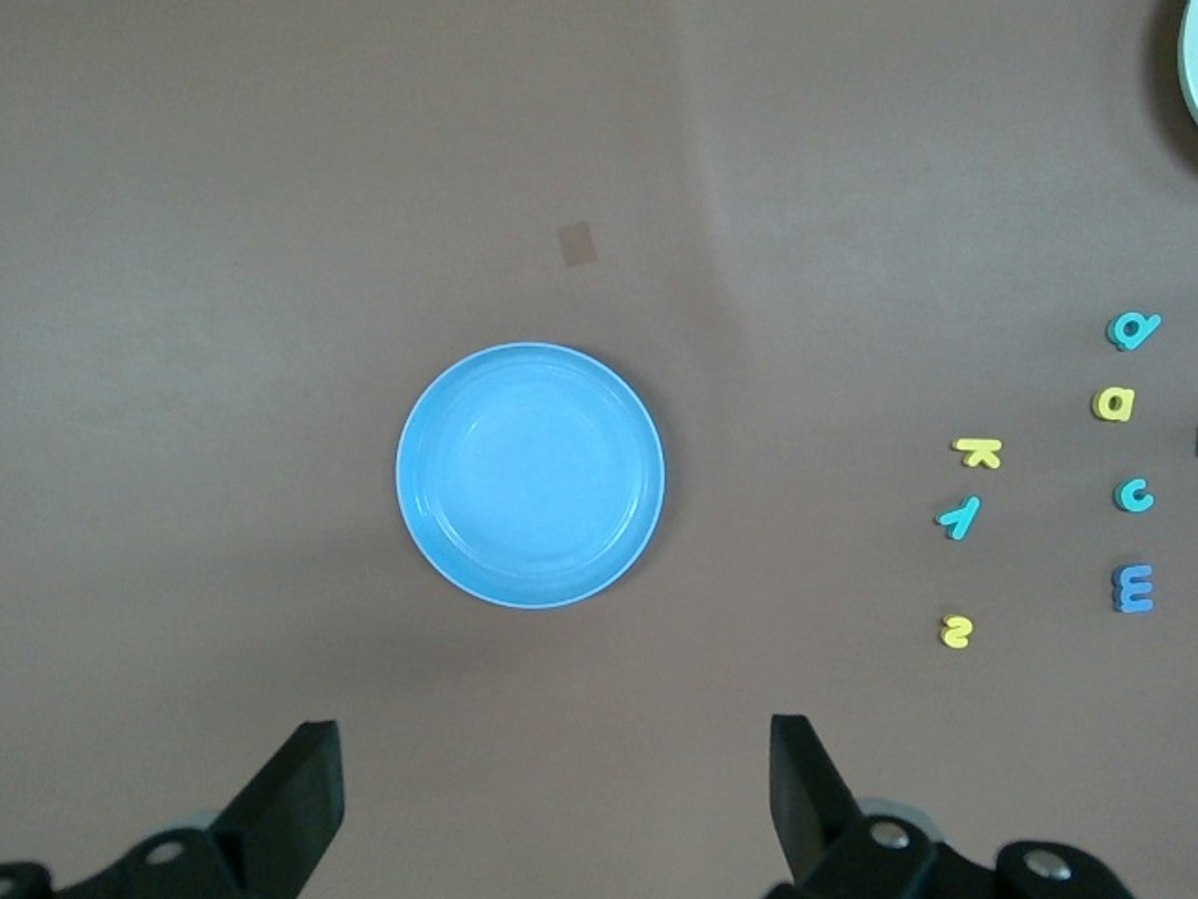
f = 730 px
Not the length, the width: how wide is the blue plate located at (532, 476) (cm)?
19.9
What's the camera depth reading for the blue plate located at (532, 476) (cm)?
55.3
